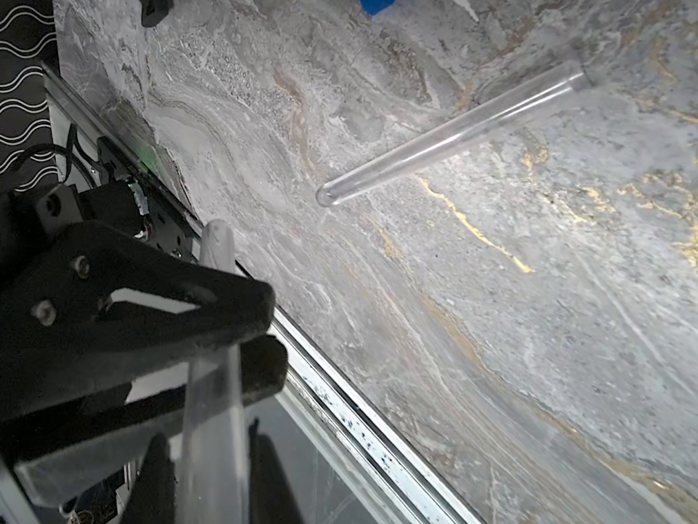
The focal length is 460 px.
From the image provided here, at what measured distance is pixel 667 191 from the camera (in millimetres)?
197

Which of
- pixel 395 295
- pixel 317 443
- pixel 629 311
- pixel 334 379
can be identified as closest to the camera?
pixel 629 311

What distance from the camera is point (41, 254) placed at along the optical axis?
12.7 cm

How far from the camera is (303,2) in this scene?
0.832ft

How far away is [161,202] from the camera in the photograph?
0.440 meters

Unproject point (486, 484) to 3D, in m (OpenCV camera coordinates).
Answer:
(0.070, 0.114, 0.308)

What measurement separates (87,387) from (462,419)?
233 mm

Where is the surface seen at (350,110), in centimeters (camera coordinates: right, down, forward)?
(-0.1, -8.0, 26.3)

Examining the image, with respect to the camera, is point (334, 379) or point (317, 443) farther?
point (317, 443)

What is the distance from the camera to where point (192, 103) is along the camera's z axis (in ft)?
1.163

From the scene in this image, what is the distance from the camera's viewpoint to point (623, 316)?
22.4cm

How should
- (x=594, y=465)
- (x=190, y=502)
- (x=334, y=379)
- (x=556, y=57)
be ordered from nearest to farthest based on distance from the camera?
1. (x=190, y=502)
2. (x=556, y=57)
3. (x=594, y=465)
4. (x=334, y=379)

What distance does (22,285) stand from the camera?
11.5 centimetres

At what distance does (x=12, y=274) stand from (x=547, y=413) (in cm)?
24.5

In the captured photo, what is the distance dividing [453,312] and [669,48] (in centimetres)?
14.0

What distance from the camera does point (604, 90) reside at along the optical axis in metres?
0.194

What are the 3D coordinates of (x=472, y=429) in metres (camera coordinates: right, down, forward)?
(0.062, 0.085, 0.298)

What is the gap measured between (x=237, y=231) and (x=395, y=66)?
0.641 ft

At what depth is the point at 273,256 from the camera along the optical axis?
1.179 feet

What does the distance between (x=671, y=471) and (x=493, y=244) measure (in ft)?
0.340

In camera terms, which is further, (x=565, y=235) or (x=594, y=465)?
(x=594, y=465)

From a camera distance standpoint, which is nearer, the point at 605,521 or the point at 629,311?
the point at 629,311
